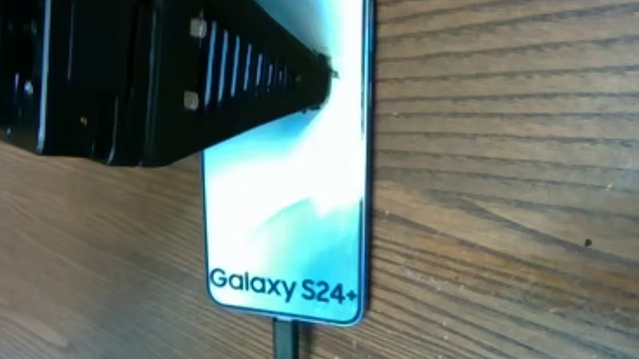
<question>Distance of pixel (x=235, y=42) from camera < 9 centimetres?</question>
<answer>no</answer>
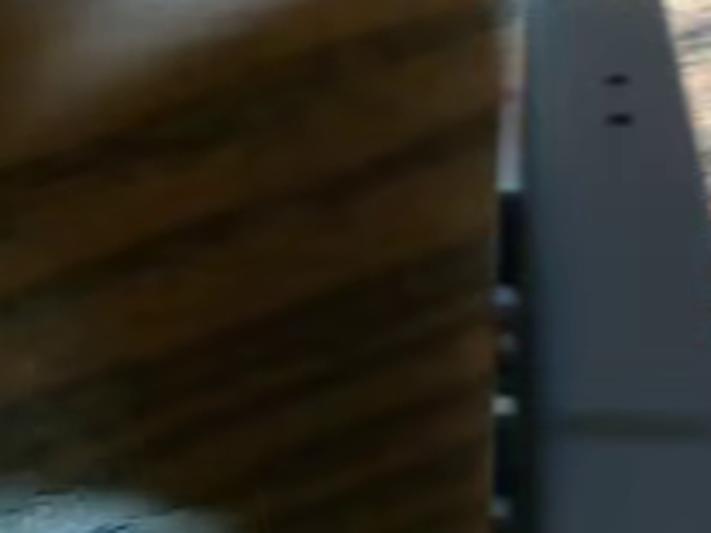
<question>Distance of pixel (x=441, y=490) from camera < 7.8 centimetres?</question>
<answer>no</answer>
